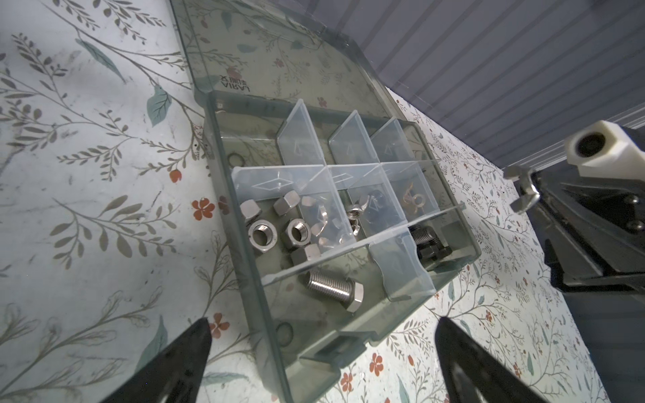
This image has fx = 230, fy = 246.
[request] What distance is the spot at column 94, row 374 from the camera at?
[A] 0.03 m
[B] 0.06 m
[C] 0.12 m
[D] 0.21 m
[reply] [C] 0.12 m
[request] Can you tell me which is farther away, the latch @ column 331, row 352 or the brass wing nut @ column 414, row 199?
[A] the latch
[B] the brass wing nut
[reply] [B] the brass wing nut
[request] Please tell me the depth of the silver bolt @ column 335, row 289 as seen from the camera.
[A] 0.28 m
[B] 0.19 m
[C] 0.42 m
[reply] [B] 0.19 m
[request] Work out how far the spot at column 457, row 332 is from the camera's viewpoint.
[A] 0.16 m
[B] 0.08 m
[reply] [B] 0.08 m
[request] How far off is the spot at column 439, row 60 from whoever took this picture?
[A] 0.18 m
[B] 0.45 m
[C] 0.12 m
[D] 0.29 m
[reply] [B] 0.45 m
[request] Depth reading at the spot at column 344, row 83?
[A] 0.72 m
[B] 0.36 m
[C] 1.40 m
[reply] [B] 0.36 m
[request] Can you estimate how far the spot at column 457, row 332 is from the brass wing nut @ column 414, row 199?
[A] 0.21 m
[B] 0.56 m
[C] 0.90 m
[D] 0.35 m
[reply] [A] 0.21 m
